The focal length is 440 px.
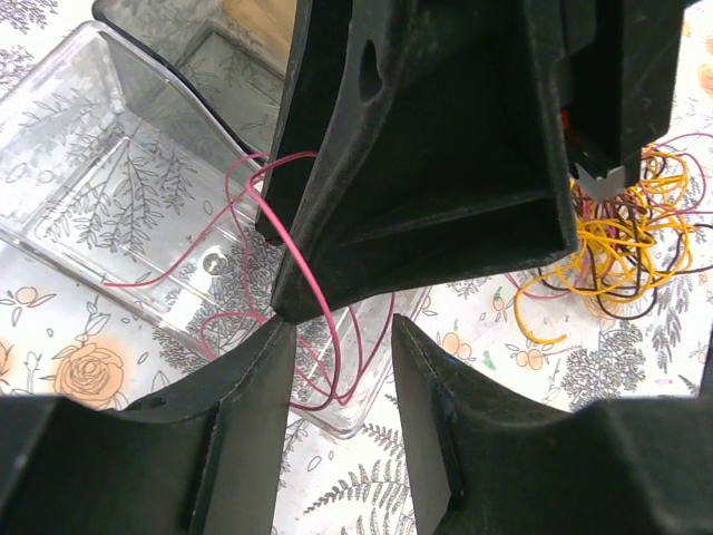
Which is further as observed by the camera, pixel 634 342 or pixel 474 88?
pixel 634 342

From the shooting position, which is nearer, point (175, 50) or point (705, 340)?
point (175, 50)

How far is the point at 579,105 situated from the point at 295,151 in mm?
76

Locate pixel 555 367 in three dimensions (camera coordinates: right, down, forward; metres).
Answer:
(0.131, 0.060, 0.274)

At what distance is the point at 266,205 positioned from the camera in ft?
0.449

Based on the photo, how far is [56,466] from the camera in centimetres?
3.3

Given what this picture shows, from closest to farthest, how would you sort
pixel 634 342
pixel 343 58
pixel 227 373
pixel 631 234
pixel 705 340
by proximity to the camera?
pixel 227 373
pixel 343 58
pixel 631 234
pixel 634 342
pixel 705 340

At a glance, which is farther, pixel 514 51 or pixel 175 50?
pixel 175 50

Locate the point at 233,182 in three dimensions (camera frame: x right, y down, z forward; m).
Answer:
(-0.059, -0.046, 0.225)

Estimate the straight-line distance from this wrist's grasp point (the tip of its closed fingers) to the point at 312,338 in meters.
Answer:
0.079

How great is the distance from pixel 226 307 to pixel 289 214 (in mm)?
85

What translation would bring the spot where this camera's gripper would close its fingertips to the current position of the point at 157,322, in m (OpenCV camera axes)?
(-0.087, 0.006, 0.053)

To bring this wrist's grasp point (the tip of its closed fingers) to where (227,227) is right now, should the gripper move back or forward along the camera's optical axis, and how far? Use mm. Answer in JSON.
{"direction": "forward", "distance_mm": 72}

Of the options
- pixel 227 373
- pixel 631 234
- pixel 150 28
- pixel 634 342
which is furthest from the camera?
pixel 634 342

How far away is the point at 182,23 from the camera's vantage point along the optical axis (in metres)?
0.221

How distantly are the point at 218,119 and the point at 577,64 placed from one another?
134 mm

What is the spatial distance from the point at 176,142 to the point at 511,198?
0.602ft

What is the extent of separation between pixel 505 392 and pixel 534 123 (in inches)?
1.94

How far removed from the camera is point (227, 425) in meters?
0.067

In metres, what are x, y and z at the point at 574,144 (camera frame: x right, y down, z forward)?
(0.051, -0.029, 0.098)

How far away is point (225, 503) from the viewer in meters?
0.069

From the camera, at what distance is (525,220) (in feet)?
0.348

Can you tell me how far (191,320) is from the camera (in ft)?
0.680

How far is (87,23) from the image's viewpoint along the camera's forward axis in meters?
0.153

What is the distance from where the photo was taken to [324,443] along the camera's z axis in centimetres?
21.7

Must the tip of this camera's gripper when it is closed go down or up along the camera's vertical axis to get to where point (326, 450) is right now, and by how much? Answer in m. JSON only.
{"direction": "down", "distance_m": 0.071}
